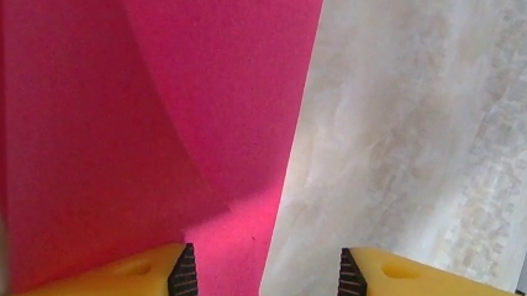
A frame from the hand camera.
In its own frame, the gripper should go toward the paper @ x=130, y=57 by 21 mm to the left and 44 mm up.
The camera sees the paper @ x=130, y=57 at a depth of 74 mm.
